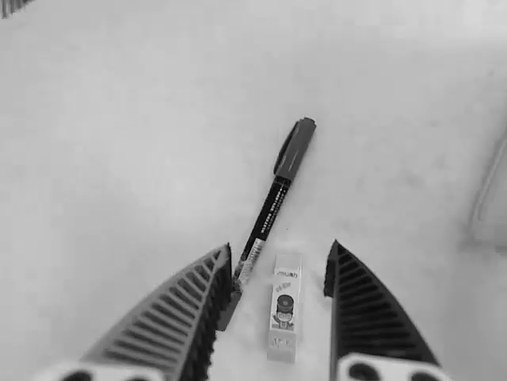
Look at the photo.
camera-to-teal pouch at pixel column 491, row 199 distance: 19 centimeters
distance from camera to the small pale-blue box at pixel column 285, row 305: 20 centimeters
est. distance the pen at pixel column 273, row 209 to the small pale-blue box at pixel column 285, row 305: 5 centimeters
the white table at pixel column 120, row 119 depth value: 24 centimeters
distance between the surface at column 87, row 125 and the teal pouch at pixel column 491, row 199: 25 centimeters
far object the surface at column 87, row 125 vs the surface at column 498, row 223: the surface at column 87, row 125
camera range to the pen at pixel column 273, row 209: 21 centimeters
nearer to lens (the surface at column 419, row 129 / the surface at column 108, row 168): the surface at column 419, row 129
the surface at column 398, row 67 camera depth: 20 centimeters
